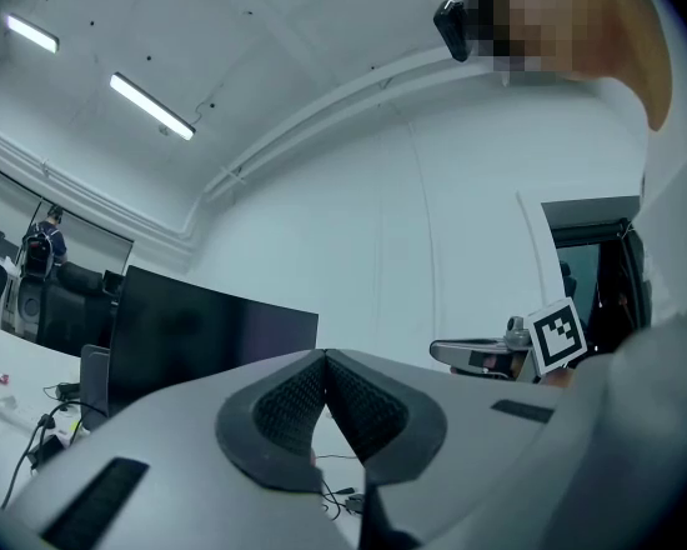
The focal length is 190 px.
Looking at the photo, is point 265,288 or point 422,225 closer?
point 422,225

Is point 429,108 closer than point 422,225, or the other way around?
point 422,225

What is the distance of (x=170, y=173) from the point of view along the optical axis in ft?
6.783

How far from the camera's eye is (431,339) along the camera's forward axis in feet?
2.746

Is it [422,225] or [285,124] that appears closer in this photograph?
[422,225]

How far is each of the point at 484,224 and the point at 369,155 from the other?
1055mm

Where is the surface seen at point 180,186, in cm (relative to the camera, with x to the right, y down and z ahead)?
(-266.8, -141.8, 224.8)

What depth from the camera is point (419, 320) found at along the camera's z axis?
894 millimetres

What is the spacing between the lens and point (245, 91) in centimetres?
145.1

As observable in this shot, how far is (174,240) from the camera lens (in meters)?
2.363

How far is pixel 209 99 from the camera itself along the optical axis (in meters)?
1.425

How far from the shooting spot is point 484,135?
36.52 inches

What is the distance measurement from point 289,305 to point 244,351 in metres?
0.935

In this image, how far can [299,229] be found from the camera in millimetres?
1556

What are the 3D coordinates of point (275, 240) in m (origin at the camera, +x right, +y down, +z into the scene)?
(-0.644, -0.323, 1.690)

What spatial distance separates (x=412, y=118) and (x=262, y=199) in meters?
1.865

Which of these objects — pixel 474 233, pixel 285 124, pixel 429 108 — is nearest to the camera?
pixel 474 233

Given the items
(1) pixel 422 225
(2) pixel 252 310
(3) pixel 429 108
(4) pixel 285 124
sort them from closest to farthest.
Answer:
(2) pixel 252 310
(1) pixel 422 225
(3) pixel 429 108
(4) pixel 285 124

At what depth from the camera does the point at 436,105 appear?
1.185m

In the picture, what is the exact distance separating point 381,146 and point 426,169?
50.4 centimetres

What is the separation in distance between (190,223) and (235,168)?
48.97 inches

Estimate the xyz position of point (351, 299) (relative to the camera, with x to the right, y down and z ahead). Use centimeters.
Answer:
(4.9, 14.5, 111.9)

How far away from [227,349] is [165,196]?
3.310 meters
